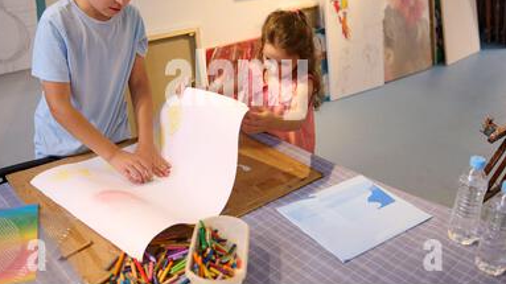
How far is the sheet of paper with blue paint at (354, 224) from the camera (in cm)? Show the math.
Edges: (277, 208), (431, 216)
Actual span ~ 31.5 cm
Span in the image = sqrt((431 - 277)**2 + (216 - 208)**2) = 154 px
Focal length ~ 470 px
Distance = focal length * actual span / span in the image = 470 * 31.5 / 154 = 96.1 cm
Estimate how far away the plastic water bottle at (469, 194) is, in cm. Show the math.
Edges: (476, 155), (460, 245)
Actual span ~ 17.4 cm
Span in the image = sqrt((476 - 460)**2 + (245 - 155)**2) = 91 px
Distance = focal length * actual span / span in the image = 470 * 17.4 / 91 = 89.9 cm
